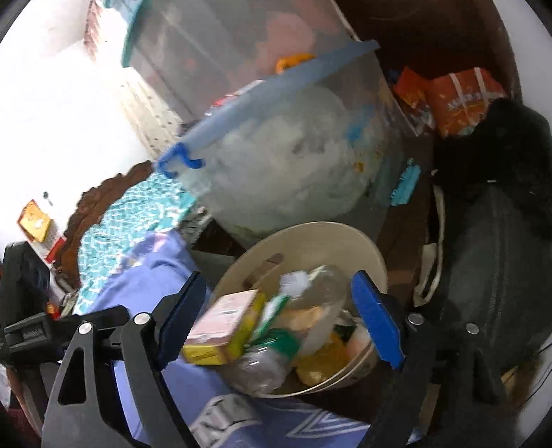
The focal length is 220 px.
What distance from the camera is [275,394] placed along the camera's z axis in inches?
6.12

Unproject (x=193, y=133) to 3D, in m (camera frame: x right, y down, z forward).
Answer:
(-0.113, -0.123, 0.267)

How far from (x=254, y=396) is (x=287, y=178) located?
25.3 centimetres

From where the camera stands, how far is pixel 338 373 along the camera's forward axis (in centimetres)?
13.3

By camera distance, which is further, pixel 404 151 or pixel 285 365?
pixel 404 151

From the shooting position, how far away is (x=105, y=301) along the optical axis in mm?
467

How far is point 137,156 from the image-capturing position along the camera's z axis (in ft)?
6.83

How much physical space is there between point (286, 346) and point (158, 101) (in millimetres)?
1844

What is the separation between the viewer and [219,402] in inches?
5.17

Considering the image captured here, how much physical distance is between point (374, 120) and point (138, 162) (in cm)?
252.9

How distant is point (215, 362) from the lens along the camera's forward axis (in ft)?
0.52

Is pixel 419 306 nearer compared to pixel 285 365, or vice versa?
pixel 285 365

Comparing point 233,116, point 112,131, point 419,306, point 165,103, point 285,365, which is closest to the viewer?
point 285,365

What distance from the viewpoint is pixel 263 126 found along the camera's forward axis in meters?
0.23

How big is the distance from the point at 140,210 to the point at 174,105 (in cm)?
149.1

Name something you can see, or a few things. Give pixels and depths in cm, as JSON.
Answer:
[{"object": "beige bin", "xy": [371, 247], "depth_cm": 20.0}, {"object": "pink-and-yellow carton", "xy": [221, 322], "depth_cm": 19.3}]

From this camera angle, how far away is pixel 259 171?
11.47 inches

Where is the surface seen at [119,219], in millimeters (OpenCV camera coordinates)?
(-1452, -37, 1670)
